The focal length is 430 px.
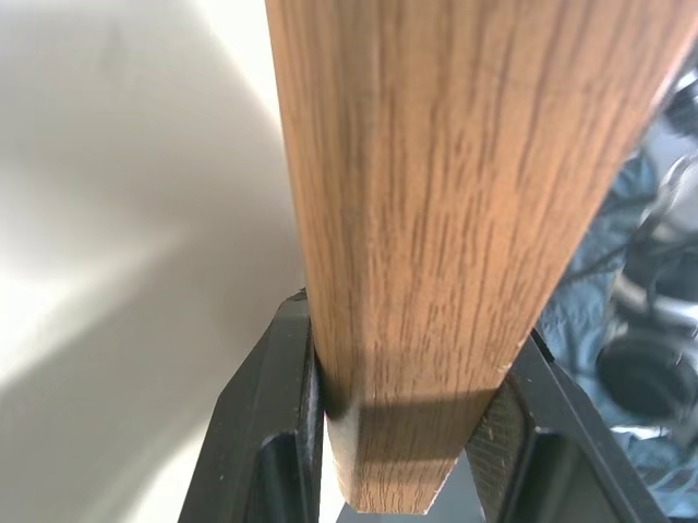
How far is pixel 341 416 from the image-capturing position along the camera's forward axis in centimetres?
7.2

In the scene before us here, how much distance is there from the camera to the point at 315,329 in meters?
0.063

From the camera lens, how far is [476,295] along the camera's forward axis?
0.053 m

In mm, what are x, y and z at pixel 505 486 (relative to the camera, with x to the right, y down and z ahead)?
(23, 33, 63)

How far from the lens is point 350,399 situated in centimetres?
6.6

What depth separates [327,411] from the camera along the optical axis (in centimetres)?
7.5

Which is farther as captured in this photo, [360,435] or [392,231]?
[360,435]

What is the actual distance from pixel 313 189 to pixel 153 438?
0.251 ft

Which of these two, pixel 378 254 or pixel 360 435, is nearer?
pixel 378 254

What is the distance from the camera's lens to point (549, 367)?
0.216 ft

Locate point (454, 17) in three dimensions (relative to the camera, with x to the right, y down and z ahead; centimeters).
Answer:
(0.9, -2.0, 3.5)

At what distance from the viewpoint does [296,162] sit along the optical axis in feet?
0.164

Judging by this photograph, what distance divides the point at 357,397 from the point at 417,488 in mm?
42

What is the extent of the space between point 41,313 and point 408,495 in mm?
84

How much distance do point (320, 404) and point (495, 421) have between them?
0.092 feet

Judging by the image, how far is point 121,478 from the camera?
8.9cm

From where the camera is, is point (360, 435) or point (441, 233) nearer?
point (441, 233)

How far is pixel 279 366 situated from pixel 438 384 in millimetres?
24

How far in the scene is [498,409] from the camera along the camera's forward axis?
0.065 metres

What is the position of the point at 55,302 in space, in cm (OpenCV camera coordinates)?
(-5.6, 0.8, 8.2)
